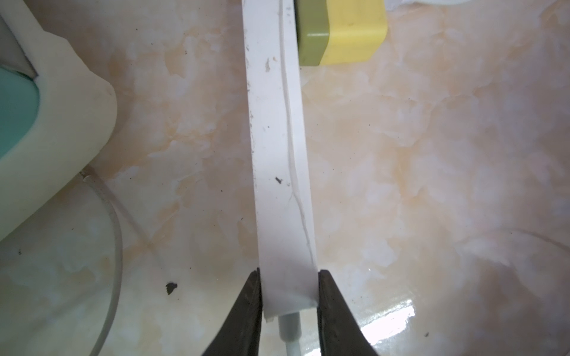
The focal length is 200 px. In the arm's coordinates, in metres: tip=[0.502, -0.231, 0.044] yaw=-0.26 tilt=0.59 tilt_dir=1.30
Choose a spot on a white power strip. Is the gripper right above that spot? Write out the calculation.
White power strip: at (277, 138)
Spot straight below the gripper: (287, 283)
Offset right in the picture ~ -0.003 m
Offset up in the picture ~ 0.062 m
Picture right, in the arm's axes = (cos(yaw), sin(yaw)) = (cos(-0.26), sin(-0.26)) = (0.966, -0.257)
Picture up, in the arm's axes = (-sin(yaw), cos(yaw)) = (0.257, 0.966)
Move = offset right * picture right + offset up * picture up = -0.003 * (0.966, -0.257) + 0.062 * (0.257, 0.966) = (0.013, 0.061) m
New position = tip + move = (0.502, -0.231) + (0.013, 0.061) = (0.515, -0.170) m
Distance to move = sqrt(0.013**2 + 0.061**2) = 0.062 m
Lined up (within 0.02 m)? 0.062 >= 0.02, so no
